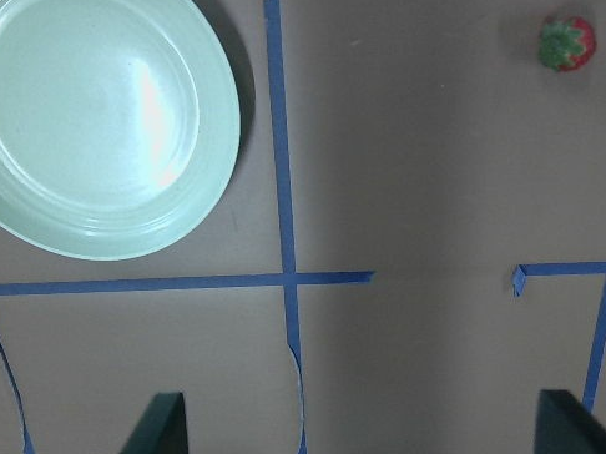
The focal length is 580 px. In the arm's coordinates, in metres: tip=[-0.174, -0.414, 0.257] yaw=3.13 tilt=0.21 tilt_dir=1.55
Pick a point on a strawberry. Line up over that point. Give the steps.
Strawberry: pixel (566, 40)
Spot straight below the gripper: (342, 164)
Offset right in the picture ≈ 0.129 m
Offset up in the picture ≈ 0.078 m
Picture right, in the arm's axes = (cos(yaw), sin(yaw)) = (cos(3.13), sin(3.13)) = (-1.000, 0.012)
Picture up, in the arm's axes = (-sin(yaw), cos(yaw)) = (-0.012, -1.000)
Move = offset right × picture right + offset up × picture up = 0.129 × (-1.000, 0.012) + 0.078 × (-0.012, -1.000) = (-0.130, -0.076) m
New position = tip + move = (-0.174, -0.414) + (-0.130, -0.076) = (-0.304, -0.490) m
Length of the move = √((-0.130)² + (-0.076)²) = 0.151 m
Already lined up (within 0.02 m)? 0.151 ≥ 0.02, so no
